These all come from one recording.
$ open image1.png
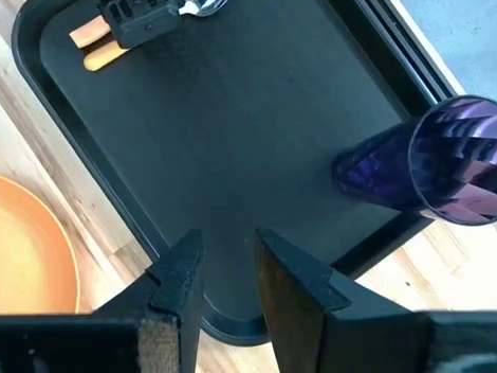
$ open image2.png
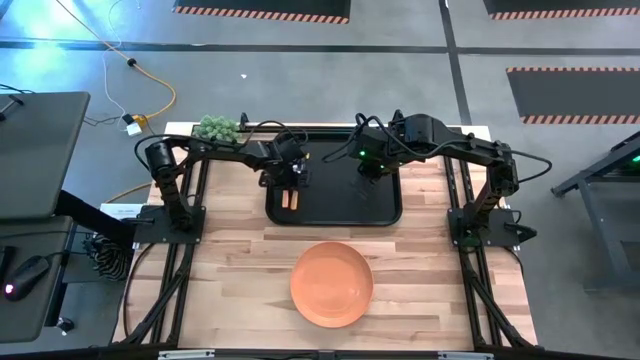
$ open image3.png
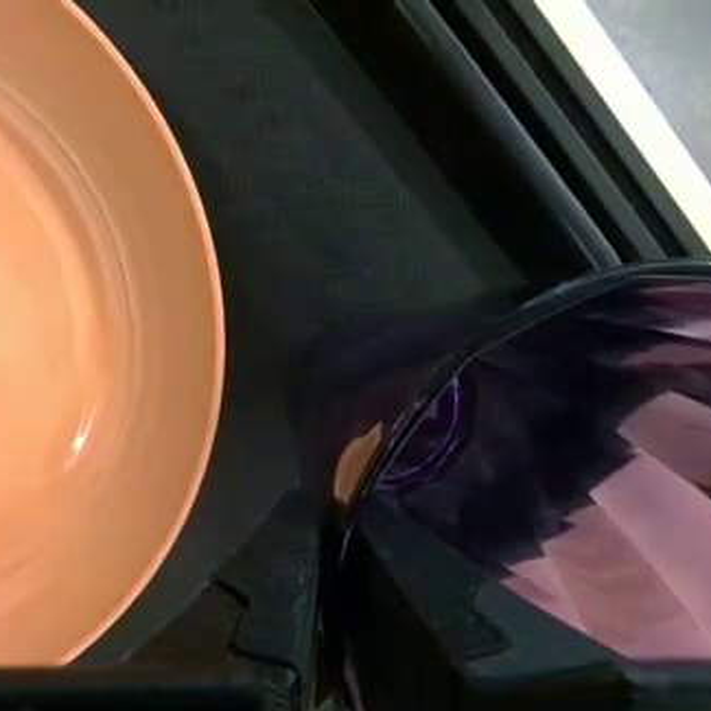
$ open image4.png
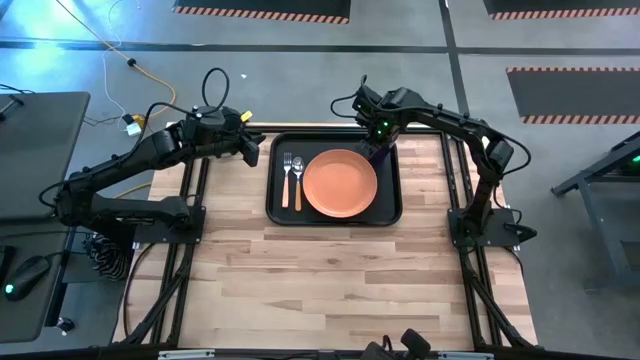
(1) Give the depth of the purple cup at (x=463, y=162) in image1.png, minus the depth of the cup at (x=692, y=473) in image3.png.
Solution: 5.8in
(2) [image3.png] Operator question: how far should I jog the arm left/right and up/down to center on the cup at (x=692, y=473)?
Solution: 2.3in right; 0.1in up
